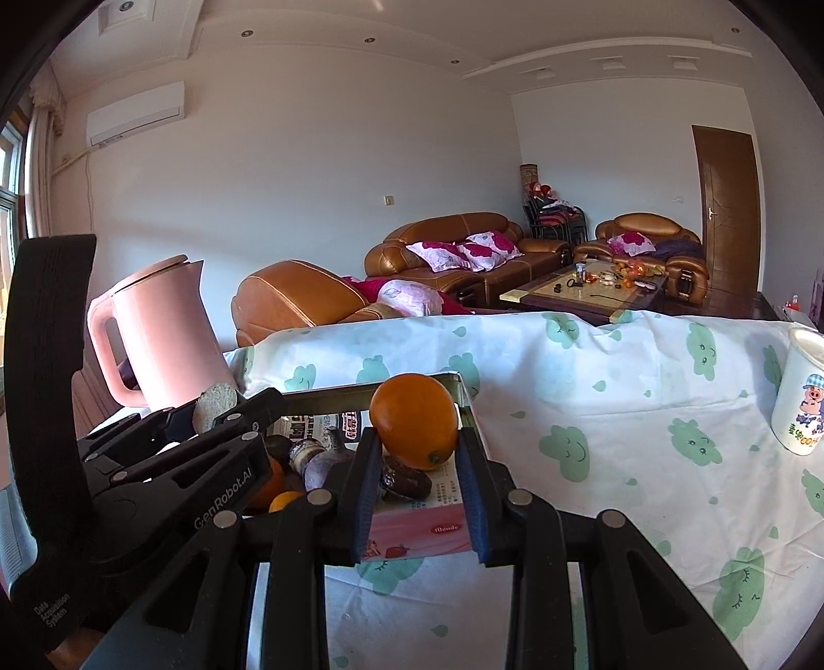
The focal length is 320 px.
<question>Is the orange at (x=413, y=415) small enough across to fit a 5.4 cm opening? True or false?</question>
<answer>True.</answer>
<question>Guess how far the orange at (x=413, y=415) is from the lens. Reply in plain English.</question>
<answer>Maybe 11.2 cm.</answer>
